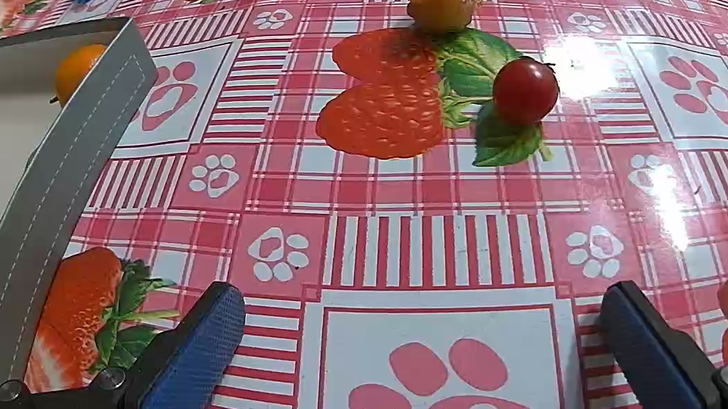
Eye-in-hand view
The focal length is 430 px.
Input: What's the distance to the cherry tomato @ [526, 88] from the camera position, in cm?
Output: 14 centimetres
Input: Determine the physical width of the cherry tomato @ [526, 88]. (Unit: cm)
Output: 2 centimetres
